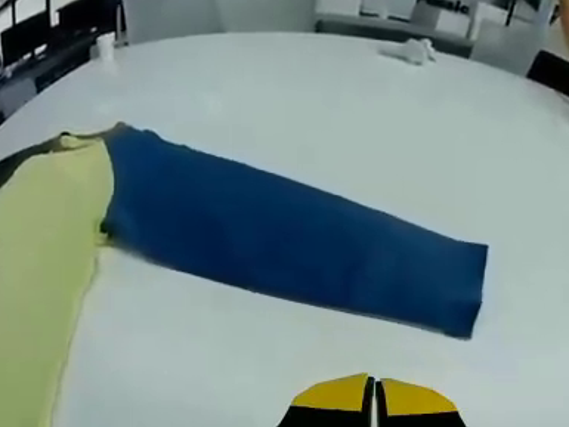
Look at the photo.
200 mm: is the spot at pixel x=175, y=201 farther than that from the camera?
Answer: yes
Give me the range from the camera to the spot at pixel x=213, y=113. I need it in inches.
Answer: 15.7 in
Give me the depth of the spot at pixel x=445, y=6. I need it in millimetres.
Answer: 1846 mm
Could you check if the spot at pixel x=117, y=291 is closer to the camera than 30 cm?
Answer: yes
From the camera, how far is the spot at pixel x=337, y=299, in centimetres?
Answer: 18.5 cm
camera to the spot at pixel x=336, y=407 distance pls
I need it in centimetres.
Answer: 7.6 cm
